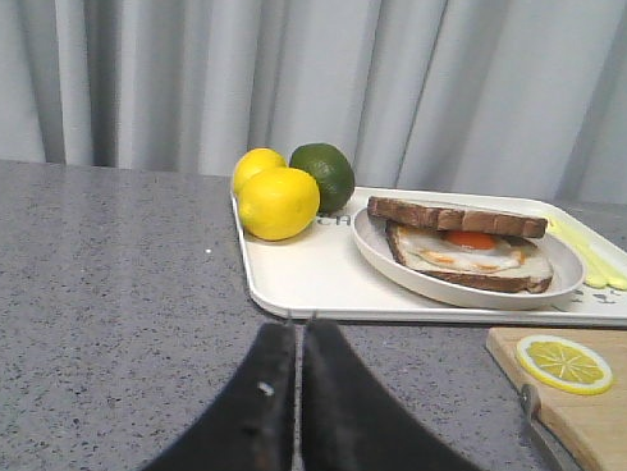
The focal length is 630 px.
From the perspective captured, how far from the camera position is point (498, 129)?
812 millimetres

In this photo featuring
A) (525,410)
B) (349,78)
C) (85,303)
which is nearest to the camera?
(525,410)

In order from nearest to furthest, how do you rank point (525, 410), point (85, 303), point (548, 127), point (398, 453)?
point (398, 453) < point (525, 410) < point (85, 303) < point (548, 127)

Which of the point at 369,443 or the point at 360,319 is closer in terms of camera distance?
the point at 369,443

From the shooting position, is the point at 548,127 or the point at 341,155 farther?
the point at 548,127

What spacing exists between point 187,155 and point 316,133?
6.21 inches

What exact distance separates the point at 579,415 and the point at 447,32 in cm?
47.3

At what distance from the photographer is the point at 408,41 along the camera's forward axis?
0.69m

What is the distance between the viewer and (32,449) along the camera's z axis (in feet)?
1.01

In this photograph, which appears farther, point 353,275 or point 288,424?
point 353,275

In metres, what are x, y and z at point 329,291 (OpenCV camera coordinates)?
(0.012, 0.043, 0.491)

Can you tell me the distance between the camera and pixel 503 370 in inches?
16.68

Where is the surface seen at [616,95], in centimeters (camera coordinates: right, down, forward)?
(37.8, -17.6, 79.7)

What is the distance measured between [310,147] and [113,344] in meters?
0.31

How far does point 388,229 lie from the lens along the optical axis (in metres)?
0.57

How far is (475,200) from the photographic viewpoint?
728mm

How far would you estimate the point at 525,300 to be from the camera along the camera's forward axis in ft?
1.53

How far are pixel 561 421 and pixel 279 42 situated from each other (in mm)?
508

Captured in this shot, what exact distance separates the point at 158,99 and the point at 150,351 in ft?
1.29

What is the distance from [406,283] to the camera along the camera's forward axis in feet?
1.62

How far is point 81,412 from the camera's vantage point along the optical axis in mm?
335

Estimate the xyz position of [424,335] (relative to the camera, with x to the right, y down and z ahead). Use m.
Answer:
(0.079, 0.072, 0.453)

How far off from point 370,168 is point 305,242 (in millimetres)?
222
